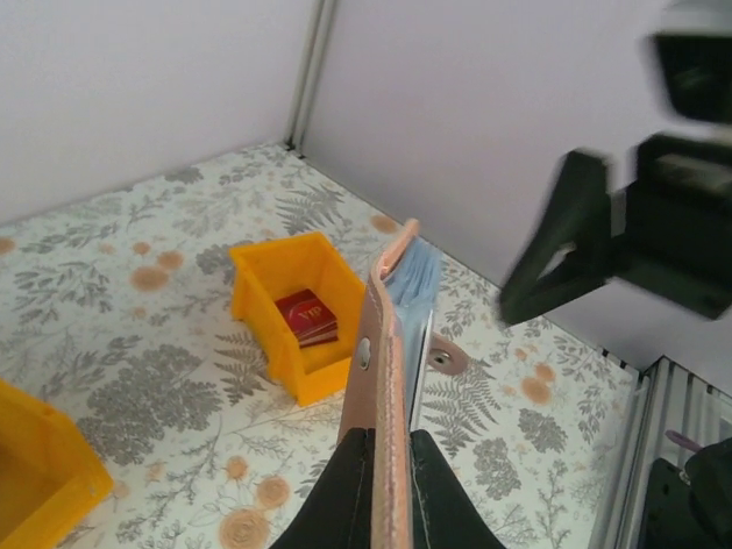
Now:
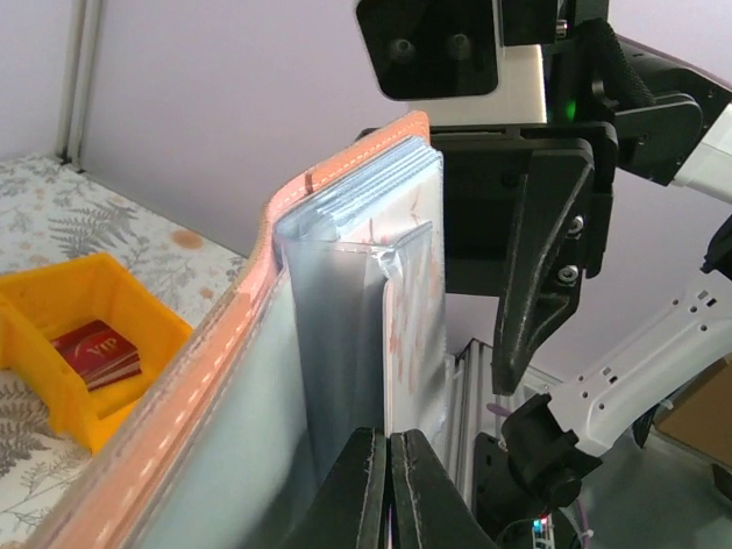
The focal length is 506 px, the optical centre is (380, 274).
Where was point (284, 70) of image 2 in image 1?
[490, 66]
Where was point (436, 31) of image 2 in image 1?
moved
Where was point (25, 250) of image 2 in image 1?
[257, 224]
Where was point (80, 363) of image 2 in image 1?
[294, 324]
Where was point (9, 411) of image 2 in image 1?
[241, 354]
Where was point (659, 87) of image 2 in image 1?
moved
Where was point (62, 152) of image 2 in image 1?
[288, 140]
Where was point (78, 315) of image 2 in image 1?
[294, 283]
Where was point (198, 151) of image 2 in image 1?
[401, 143]
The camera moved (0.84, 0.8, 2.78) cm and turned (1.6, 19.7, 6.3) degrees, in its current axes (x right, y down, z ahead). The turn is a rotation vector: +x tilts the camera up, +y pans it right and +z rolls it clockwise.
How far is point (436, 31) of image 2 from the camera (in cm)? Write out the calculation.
Match in image 1: it moved, so can't triangulate
Estimated depth ≈ 15.4 cm
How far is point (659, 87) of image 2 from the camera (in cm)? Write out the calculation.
Match in image 1: it moved, so can't triangulate
Estimated depth ≈ 25.3 cm
